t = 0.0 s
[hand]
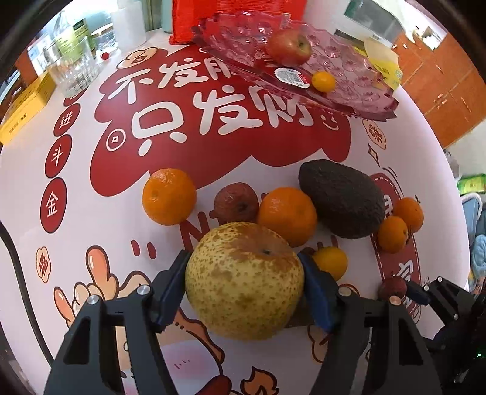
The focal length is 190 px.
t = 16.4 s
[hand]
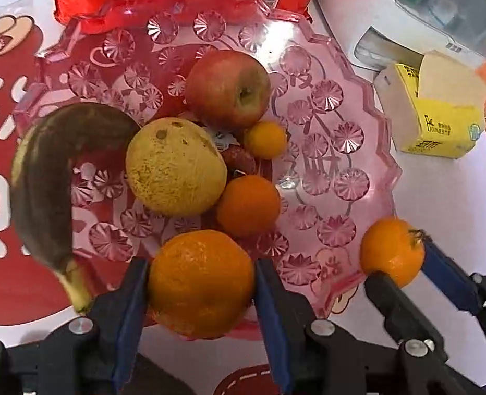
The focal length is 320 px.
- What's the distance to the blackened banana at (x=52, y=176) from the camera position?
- Around 0.128m
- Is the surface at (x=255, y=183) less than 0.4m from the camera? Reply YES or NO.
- YES
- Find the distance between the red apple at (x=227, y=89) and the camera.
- Around 0.220m
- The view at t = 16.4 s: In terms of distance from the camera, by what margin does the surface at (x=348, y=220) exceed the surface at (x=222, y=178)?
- Around 0.036m
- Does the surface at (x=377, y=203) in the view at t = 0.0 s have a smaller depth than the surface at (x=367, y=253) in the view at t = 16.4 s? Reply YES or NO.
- YES
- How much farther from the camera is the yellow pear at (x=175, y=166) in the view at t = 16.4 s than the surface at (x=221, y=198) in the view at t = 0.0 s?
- 0.044m
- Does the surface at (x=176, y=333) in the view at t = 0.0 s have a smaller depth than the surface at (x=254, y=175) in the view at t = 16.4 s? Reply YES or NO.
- YES
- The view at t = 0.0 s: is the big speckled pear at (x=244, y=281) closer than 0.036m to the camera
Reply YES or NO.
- NO
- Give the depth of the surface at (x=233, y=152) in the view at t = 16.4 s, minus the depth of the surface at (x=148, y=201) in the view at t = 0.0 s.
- 0.122m
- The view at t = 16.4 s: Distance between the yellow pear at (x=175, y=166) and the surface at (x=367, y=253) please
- Around 0.113m
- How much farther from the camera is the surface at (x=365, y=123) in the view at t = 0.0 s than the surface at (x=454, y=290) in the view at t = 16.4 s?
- 0.068m
